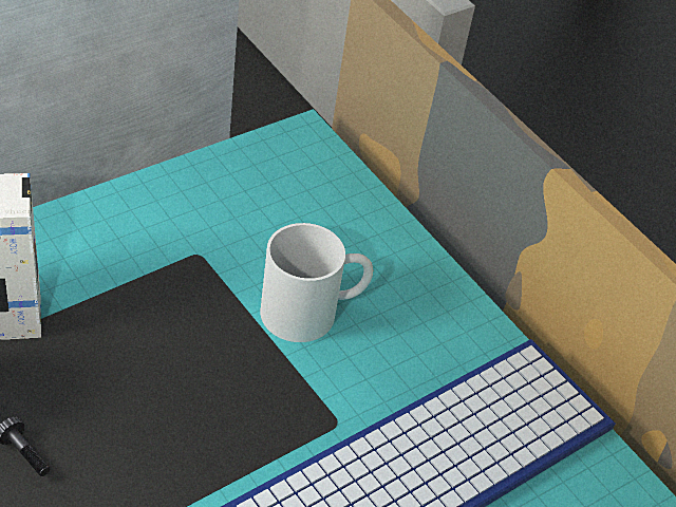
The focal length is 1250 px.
Looking through the camera, the mug at (303, 298) is about 128 centimetres away.
Looking through the camera, the bolt at (15, 437) is about 118 centimetres away.
Looking through the camera, pixel (637, 189) is about 270 centimetres away.
Looking through the camera, pixel (560, 494) is about 124 centimetres away.
Looking through the camera, pixel (444, 198) is about 150 centimetres away.
Looking through the camera, pixel (570, 131) is about 281 centimetres away.
The bolt at (15, 437) and the mug at (303, 298) sit about 32 centimetres from each other.
